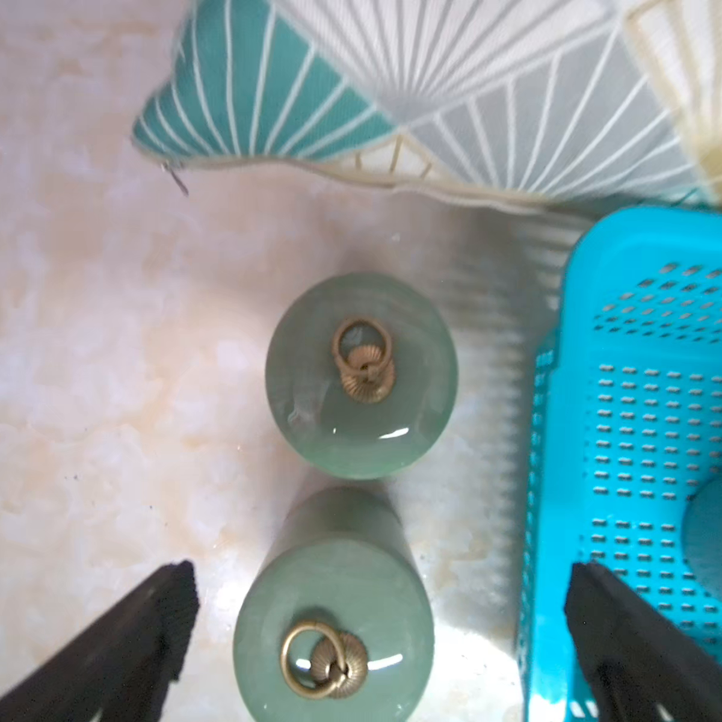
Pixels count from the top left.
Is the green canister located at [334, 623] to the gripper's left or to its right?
left
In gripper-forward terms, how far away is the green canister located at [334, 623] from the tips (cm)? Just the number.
3.1
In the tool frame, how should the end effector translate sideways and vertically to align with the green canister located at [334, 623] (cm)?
left: 1.7, down: 6.4
